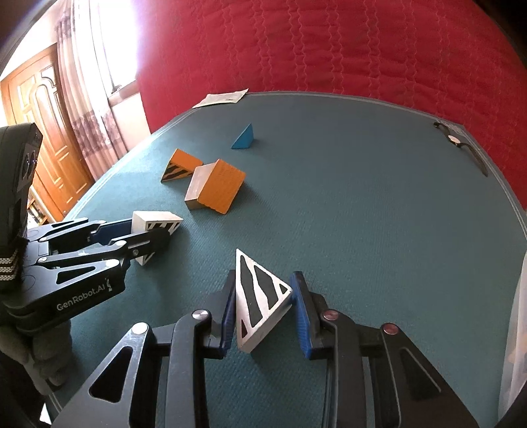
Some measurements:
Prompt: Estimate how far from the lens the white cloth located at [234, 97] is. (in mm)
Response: Around 471 millimetres.

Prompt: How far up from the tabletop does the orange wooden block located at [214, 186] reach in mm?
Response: Around 35 millimetres.

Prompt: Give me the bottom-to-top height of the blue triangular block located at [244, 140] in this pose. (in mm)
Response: Around 21 millimetres.

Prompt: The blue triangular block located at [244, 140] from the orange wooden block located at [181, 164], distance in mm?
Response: Around 88 millimetres.

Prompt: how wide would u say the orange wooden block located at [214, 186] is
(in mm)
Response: Around 44 millimetres.

